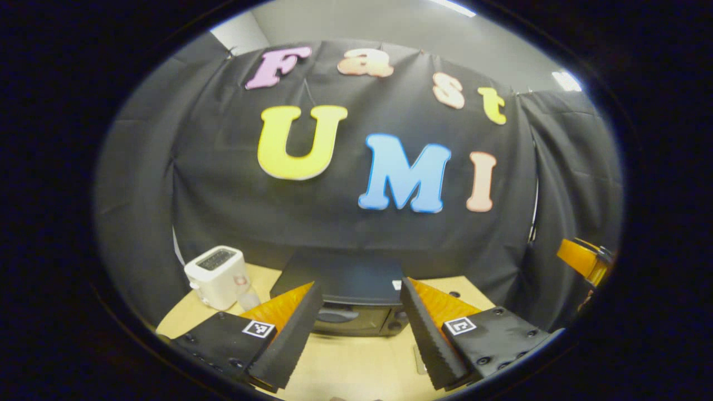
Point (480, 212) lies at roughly 29.1 inches from the camera.
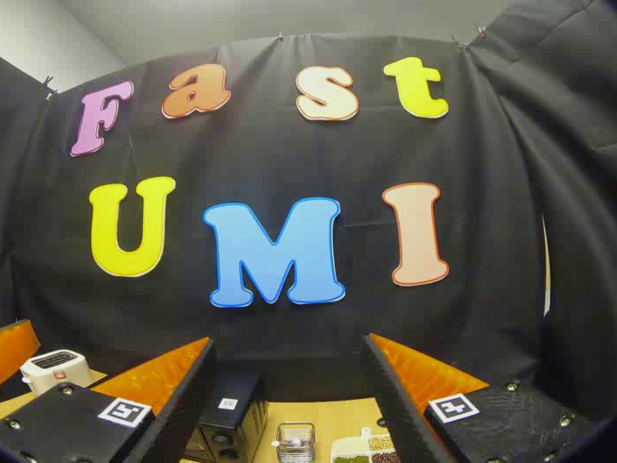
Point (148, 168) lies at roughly 27.9 inches from the camera.
